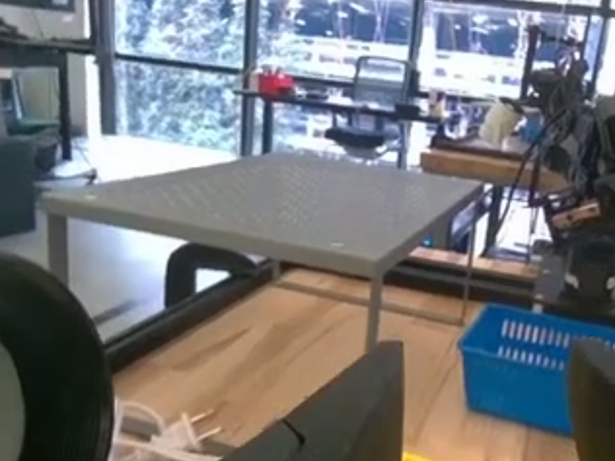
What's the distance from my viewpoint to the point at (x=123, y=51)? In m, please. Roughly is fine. 4.8 m
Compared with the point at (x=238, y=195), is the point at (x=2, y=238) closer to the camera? No
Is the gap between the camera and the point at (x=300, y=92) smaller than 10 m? Yes
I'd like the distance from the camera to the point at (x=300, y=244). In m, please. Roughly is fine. 0.4 m
